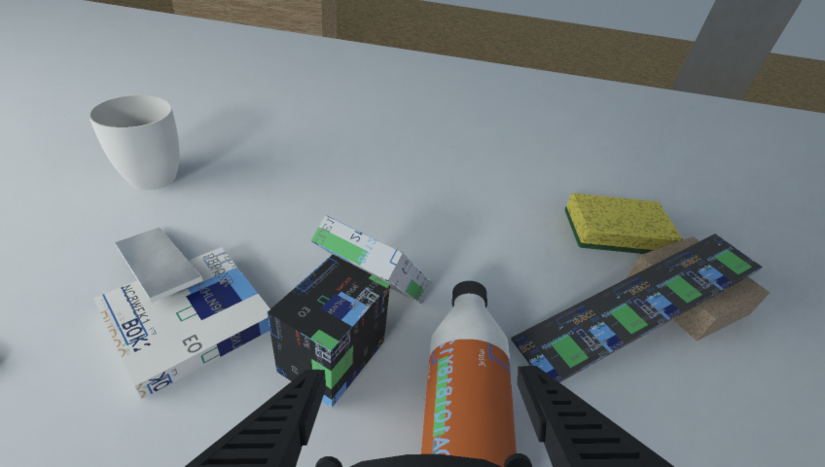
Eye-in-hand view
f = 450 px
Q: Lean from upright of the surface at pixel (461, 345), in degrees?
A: 69
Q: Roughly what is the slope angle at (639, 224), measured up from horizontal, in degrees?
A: 0
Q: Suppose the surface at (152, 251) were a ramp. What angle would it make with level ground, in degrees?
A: 13
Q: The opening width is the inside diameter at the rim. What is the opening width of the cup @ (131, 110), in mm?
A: 72
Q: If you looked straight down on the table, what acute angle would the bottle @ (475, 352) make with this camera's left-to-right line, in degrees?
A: 84
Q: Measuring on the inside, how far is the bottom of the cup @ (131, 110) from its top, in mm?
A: 76
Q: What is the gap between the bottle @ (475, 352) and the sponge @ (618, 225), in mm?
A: 167
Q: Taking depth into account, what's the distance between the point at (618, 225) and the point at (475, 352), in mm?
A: 279
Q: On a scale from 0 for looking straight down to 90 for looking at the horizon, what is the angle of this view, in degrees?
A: 50
